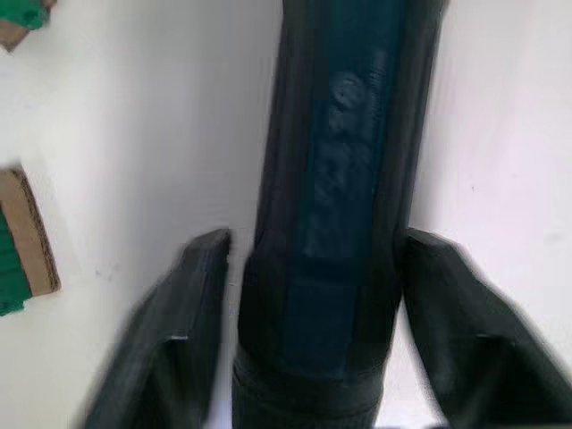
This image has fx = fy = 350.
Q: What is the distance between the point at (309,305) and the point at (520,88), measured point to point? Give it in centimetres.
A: 8.5 cm
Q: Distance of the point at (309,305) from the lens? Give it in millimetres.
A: I'd say 74 mm.
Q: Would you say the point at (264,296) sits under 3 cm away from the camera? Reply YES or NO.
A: NO
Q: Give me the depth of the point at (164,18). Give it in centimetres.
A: Looks like 10.6 cm.
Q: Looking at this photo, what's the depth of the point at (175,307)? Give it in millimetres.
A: About 65 mm.
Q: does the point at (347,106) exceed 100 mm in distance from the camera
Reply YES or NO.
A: NO
